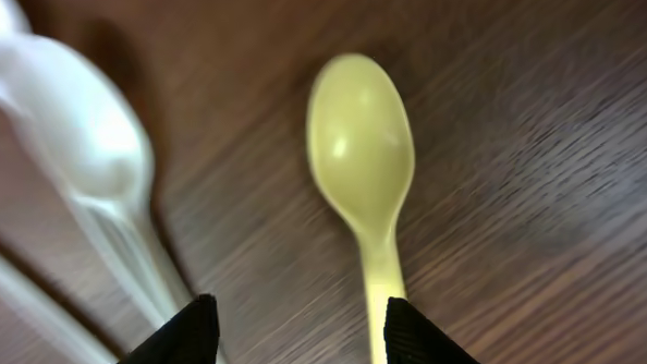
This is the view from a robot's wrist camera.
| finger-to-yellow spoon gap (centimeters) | 5.8 |
